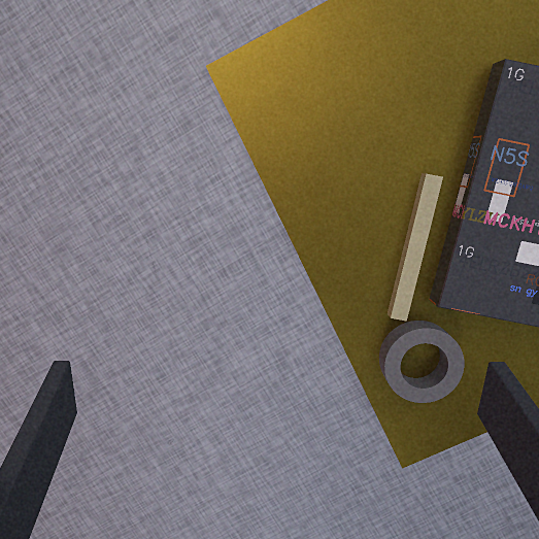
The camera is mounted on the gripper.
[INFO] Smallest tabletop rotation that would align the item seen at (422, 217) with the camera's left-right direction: 79 degrees
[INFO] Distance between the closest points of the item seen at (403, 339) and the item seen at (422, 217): 0.2 inches
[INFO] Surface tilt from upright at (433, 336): 90 degrees
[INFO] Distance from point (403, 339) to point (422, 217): 3.2 inches
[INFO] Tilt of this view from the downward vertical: 11 degrees
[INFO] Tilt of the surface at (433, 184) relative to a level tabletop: 0 degrees
